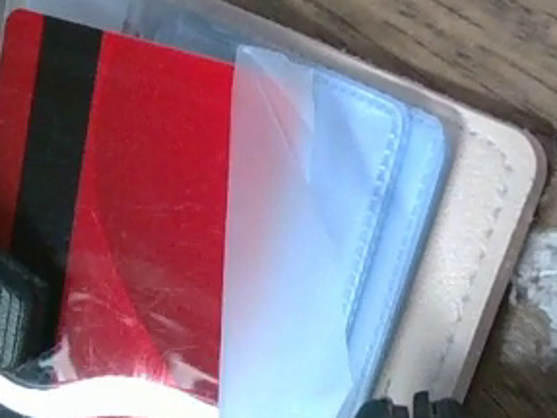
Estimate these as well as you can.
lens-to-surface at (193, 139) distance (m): 0.12
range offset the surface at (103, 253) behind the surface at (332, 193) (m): 0.02
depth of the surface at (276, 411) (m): 0.11
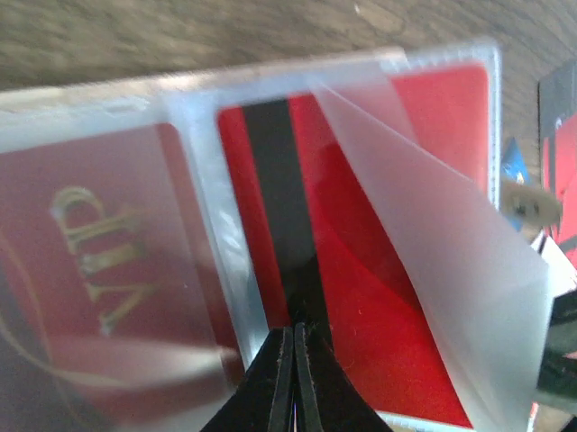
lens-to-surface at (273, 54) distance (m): 0.09
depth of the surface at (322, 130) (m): 0.10
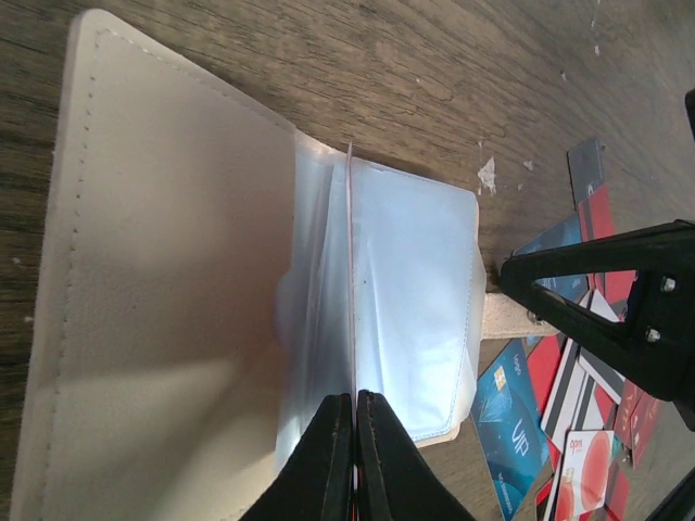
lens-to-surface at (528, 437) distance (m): 0.23
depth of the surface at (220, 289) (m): 0.11
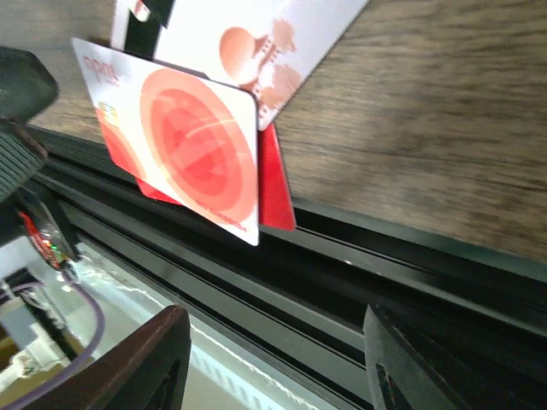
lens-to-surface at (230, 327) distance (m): 0.17
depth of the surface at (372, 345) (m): 0.09
